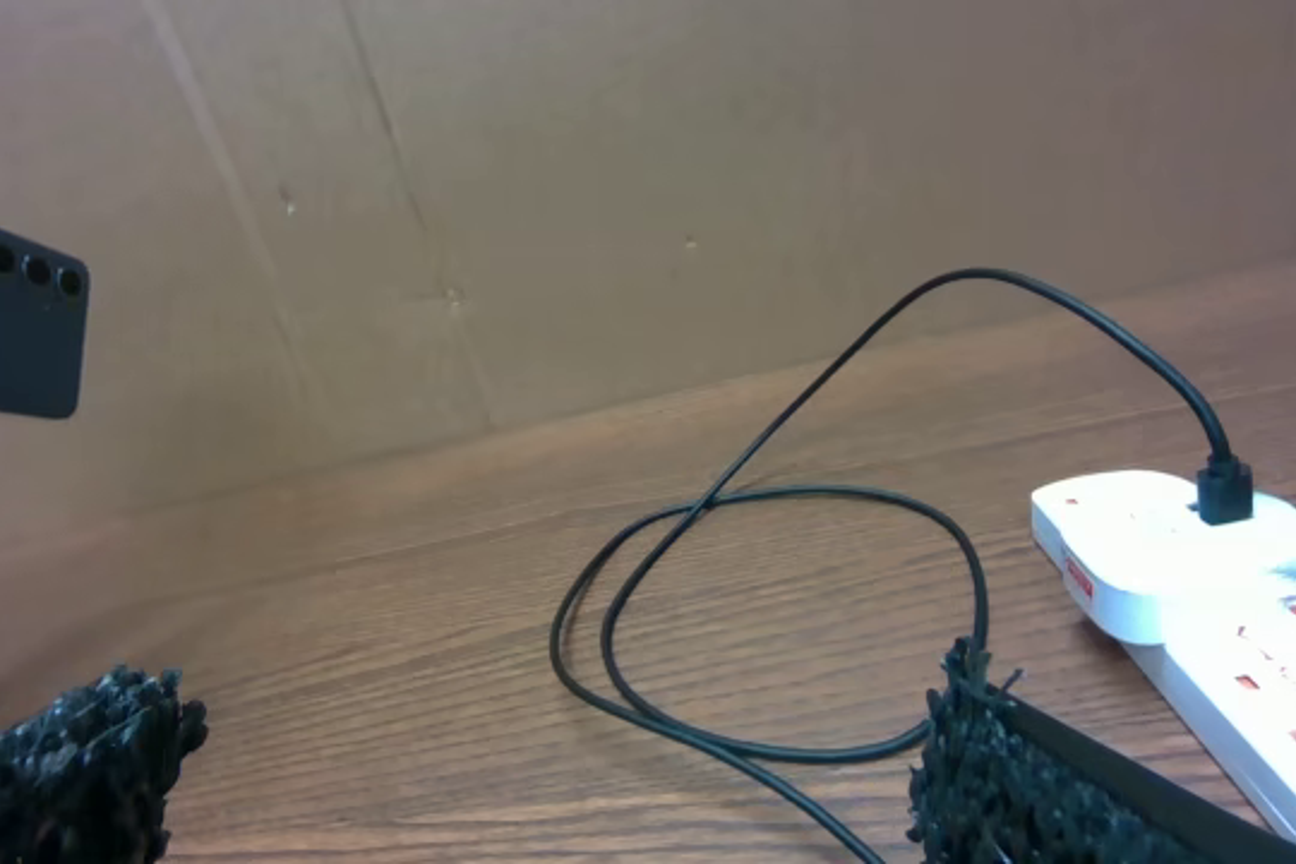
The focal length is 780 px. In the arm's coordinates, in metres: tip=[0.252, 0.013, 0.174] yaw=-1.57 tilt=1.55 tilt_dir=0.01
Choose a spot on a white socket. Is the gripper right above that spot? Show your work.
White socket: at (1215, 589)
Where the gripper would land: below the picture
Gap right in the picture ≈ 0.185 m
Gap up in the picture ≈ 0.140 m
Picture right, in the arm's axes = (cos(yaw), sin(yaw)) = (cos(-1.57), sin(-1.57)) = (0.001, -1.000)
Picture up, in the arm's axes = (-sin(yaw), cos(yaw)) = (1.000, 0.001)
Move = gap right × picture right + gap up × picture up = 0.185 × (0.001, -1.000) + 0.140 × (1.000, 0.001) = (0.140, -0.185) m
Goal = tip + move = (0.252, 0.013) + (0.140, -0.185) = (0.392, -0.172) m
Length of the move = √(0.140² + (-0.185)²) = 0.232 m
Lined up (within 0.02 m)? 0.232 ≥ 0.02, so no
